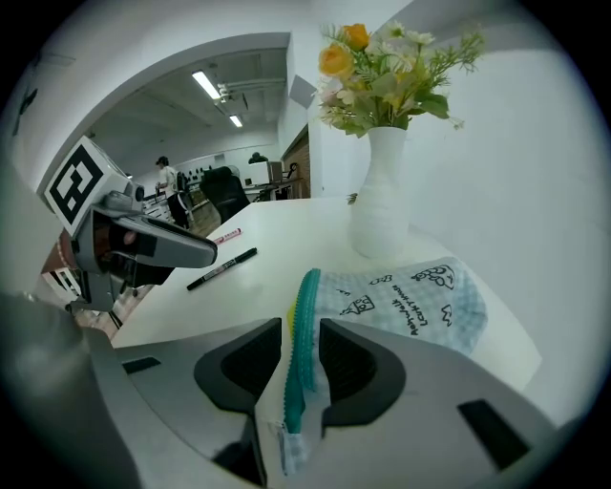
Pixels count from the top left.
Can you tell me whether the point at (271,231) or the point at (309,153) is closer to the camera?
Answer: The point at (271,231)
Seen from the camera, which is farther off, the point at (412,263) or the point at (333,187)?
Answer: The point at (333,187)
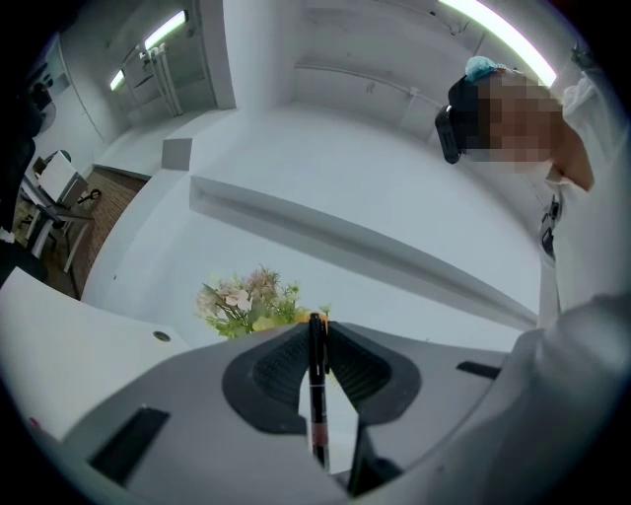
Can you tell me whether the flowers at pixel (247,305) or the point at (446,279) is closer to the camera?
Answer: The flowers at pixel (247,305)
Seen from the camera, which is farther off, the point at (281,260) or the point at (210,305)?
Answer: The point at (281,260)
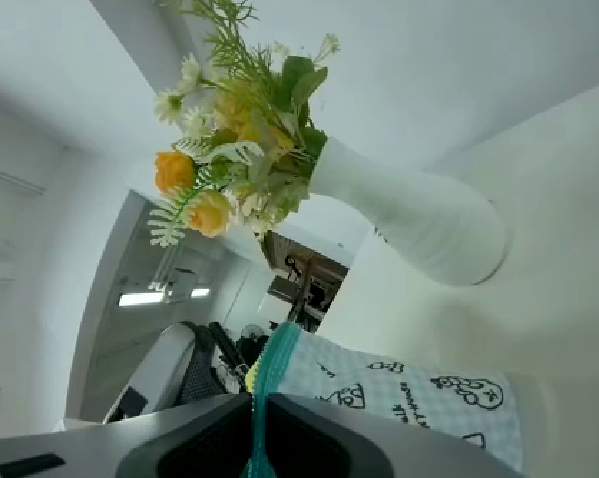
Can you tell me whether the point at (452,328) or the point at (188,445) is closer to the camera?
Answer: The point at (188,445)
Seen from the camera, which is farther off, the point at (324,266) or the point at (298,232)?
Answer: The point at (324,266)
